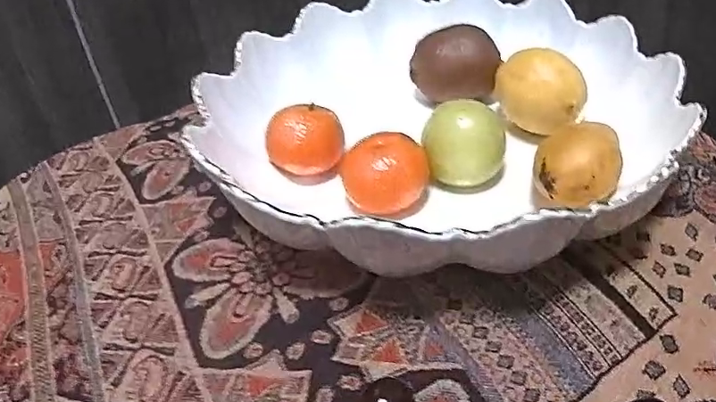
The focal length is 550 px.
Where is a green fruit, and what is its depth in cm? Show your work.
Pixel: (464, 143)
Edges: (464, 99), (464, 192)
Size in the image = 192 - 99 = 93 px
Real size ≈ 5.0 cm
Depth = focal length * real size / size in the image = 550 * 5.0 / 93 = 29.6 cm
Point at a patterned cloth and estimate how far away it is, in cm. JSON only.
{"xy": [62, 315], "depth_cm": 27.5}
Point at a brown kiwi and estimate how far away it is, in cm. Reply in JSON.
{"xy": [455, 61], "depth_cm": 33.1}
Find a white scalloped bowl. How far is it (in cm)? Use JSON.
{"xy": [286, 92], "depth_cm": 34.9}
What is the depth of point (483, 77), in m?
0.34
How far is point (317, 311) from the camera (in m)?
0.26
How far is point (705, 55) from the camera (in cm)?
36.5
